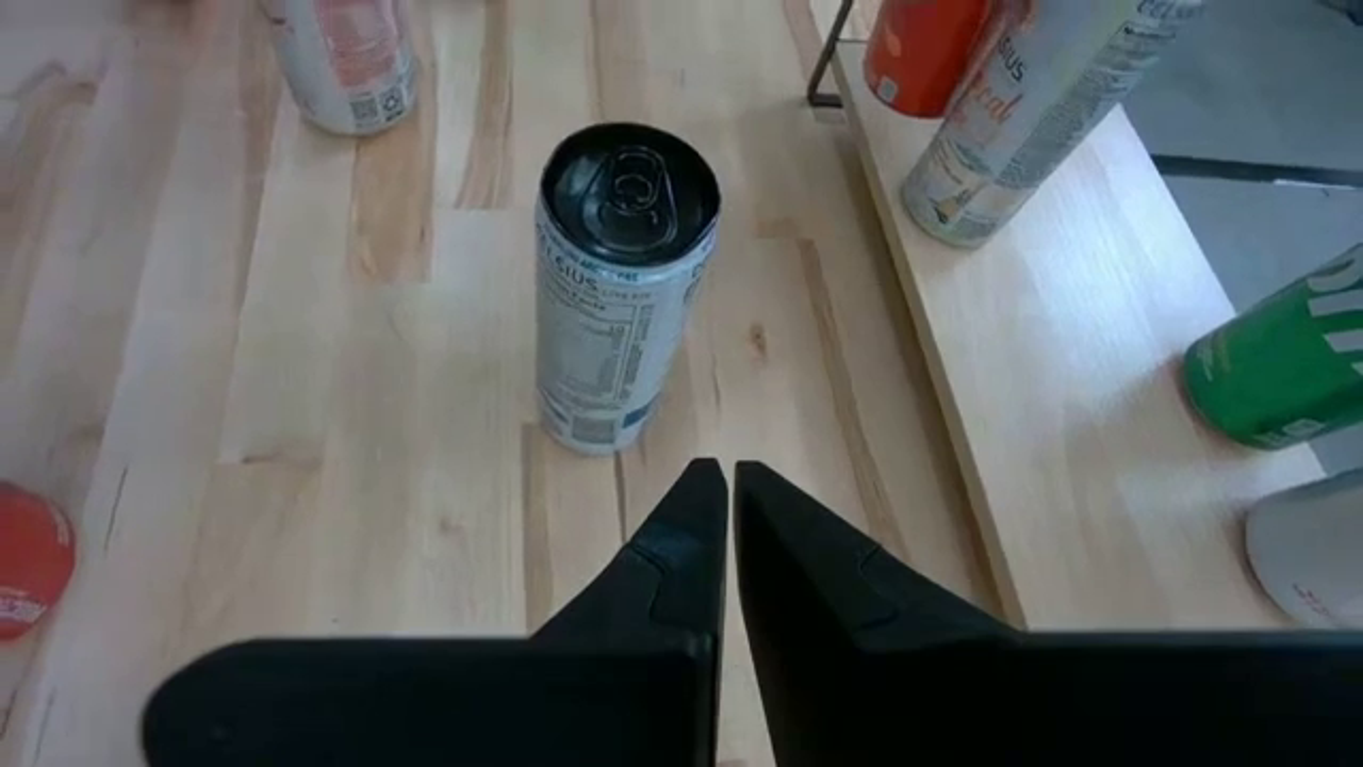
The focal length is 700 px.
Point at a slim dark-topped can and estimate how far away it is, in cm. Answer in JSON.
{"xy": [627, 211], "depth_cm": 20.6}
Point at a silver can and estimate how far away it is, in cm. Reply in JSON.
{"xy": [343, 39], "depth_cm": 33.6}
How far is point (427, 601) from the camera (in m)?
0.291
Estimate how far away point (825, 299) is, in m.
0.399
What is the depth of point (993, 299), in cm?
36.2
